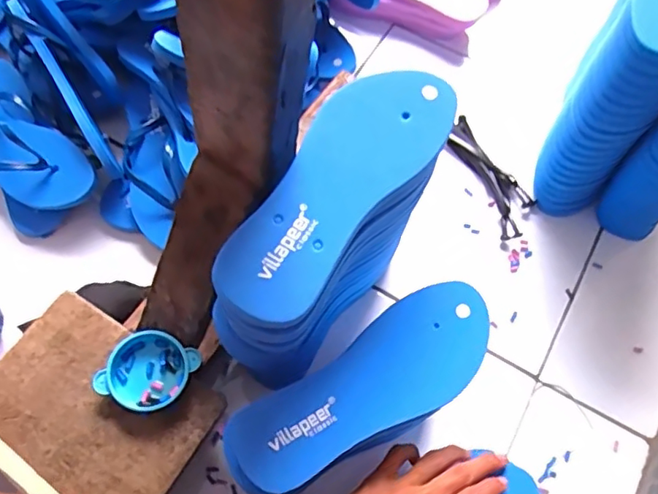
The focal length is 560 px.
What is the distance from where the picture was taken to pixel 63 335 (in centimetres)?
52.8

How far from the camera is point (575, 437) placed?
0.616m

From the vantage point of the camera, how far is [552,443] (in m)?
0.611

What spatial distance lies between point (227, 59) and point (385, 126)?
147 millimetres

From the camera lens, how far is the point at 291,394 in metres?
0.455

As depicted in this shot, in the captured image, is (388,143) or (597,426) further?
(597,426)

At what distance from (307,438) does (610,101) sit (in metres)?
0.432

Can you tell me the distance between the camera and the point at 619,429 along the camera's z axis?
61.9cm

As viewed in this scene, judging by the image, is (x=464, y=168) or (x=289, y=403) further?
(x=464, y=168)

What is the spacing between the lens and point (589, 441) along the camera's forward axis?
2.016ft

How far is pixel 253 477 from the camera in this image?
0.433 metres

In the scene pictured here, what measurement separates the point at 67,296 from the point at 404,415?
1.106 feet

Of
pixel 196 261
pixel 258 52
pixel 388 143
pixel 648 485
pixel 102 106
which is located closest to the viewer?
pixel 258 52

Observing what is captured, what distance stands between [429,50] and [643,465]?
608 mm

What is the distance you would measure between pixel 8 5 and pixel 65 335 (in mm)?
404

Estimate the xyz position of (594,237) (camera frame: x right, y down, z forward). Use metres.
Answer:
(0.340, -0.012, 0.716)

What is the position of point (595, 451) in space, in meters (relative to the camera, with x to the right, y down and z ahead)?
(0.292, 0.223, 0.611)

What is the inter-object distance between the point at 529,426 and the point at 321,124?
0.416 meters

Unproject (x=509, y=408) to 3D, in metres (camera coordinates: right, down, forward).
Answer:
(0.201, 0.180, 0.623)

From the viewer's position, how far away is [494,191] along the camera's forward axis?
727mm

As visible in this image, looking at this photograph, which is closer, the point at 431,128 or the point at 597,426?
the point at 431,128

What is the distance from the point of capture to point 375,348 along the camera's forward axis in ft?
1.559

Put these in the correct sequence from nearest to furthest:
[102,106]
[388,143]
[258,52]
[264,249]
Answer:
[258,52], [264,249], [388,143], [102,106]
